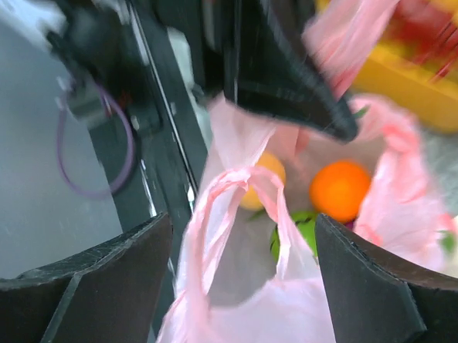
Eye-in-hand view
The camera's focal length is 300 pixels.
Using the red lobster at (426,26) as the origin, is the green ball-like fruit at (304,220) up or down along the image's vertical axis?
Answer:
Down.
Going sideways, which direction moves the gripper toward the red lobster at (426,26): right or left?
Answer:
Right.
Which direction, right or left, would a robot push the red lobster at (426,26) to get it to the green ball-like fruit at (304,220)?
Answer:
Left.
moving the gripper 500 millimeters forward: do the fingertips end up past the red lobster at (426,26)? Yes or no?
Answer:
Yes.
